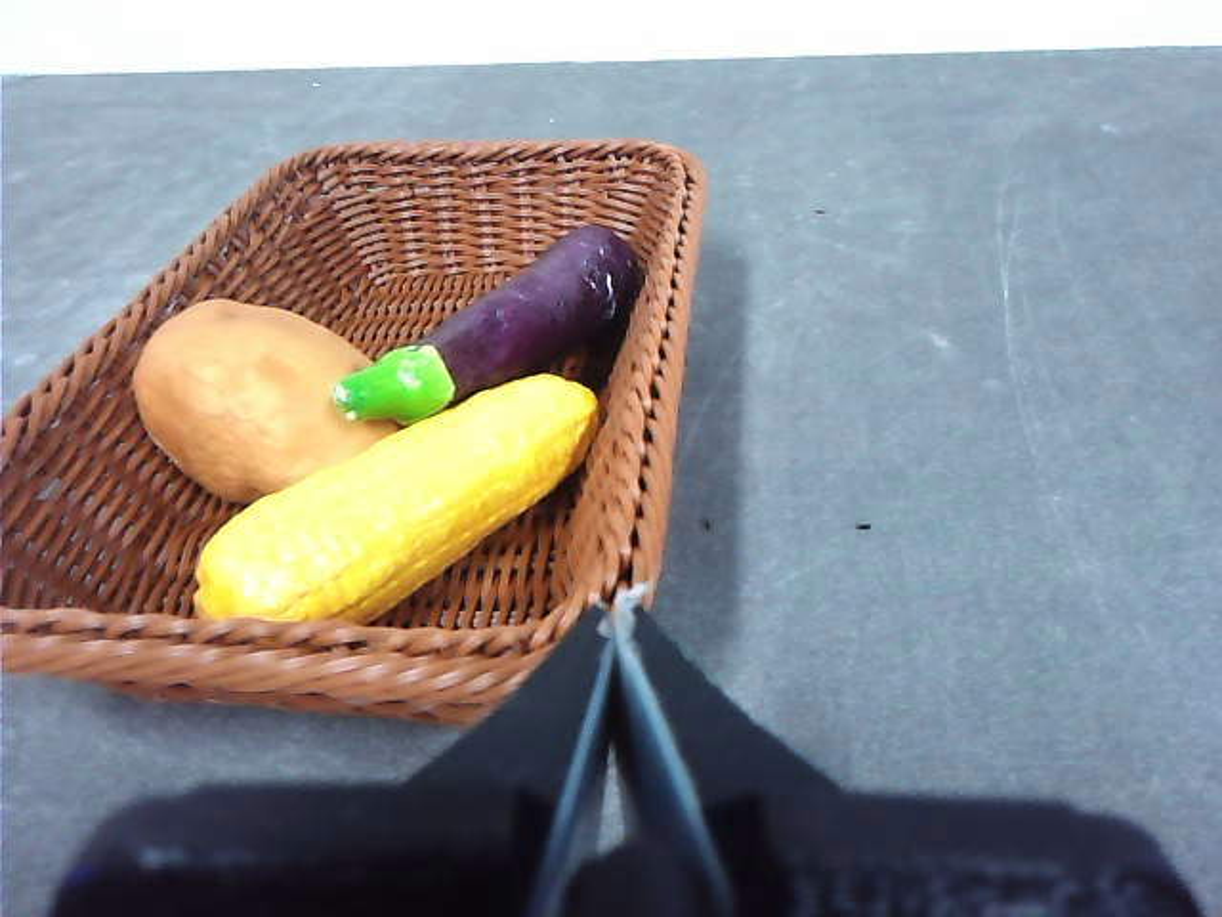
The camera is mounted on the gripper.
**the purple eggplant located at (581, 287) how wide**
Approximately 2.9 centimetres

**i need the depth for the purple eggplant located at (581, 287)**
Approximately 31.2 centimetres

